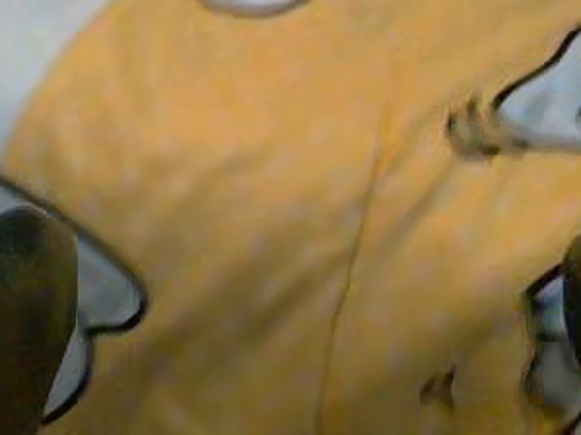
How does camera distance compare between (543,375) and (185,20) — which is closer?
(543,375)

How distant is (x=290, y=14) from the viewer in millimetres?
508

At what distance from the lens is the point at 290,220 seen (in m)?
0.402

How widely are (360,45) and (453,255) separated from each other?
0.517 ft

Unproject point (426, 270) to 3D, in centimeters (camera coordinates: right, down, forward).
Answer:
(6.5, 2.6, 39.2)

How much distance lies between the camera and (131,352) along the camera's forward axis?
17.13 inches

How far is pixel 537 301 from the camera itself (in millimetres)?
382

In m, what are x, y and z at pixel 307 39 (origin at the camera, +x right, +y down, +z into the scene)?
(0.010, -0.109, 0.487)

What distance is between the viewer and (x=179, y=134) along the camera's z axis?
427 mm

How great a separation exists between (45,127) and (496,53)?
0.269 meters

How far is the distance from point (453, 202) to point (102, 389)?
8.71 inches

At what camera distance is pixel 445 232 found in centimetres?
39.5

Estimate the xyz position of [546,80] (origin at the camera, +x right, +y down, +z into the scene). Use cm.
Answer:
(14.9, -8.0, 46.7)

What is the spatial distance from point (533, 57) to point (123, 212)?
26.2 cm

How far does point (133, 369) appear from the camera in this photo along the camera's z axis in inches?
17.27

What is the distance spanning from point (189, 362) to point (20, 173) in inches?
5.49

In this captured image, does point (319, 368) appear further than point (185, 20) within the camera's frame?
No

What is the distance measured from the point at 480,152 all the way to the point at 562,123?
0.059 meters

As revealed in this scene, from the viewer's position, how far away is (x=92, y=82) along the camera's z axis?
457mm

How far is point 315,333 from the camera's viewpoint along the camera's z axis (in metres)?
0.401

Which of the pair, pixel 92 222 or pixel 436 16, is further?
pixel 436 16
